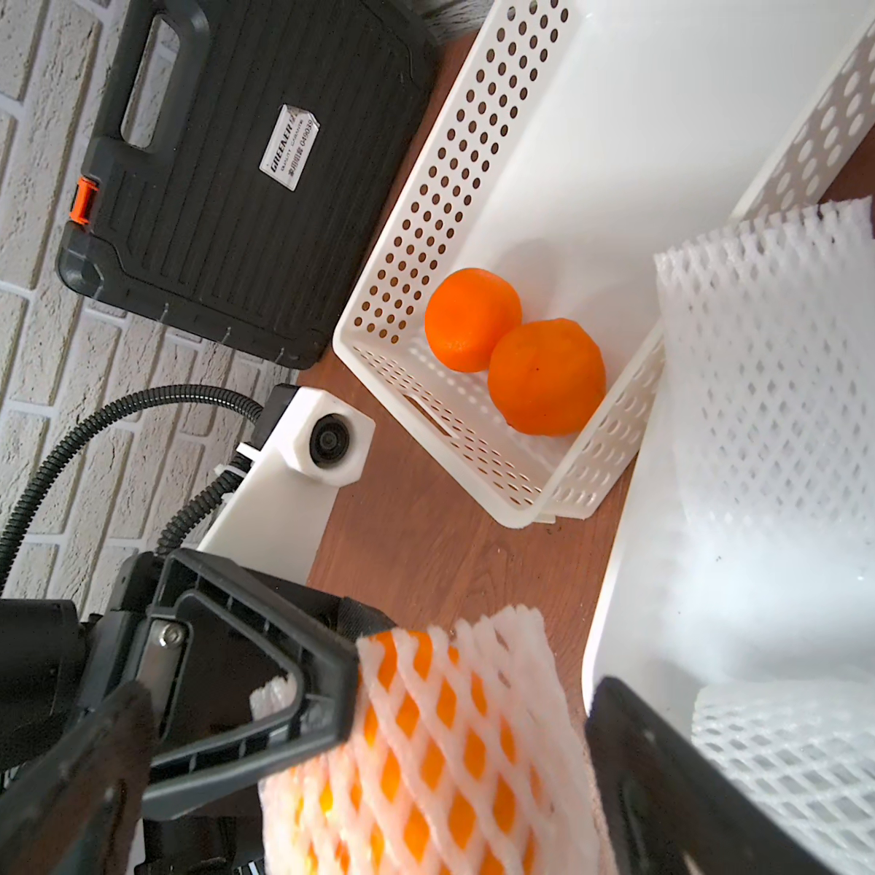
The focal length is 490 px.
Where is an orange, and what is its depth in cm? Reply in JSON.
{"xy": [549, 366], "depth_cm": 30.0}
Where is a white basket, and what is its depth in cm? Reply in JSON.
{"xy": [617, 114], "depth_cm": 36.0}
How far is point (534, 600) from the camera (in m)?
0.34
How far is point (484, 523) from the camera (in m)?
0.38
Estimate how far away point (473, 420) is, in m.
0.40
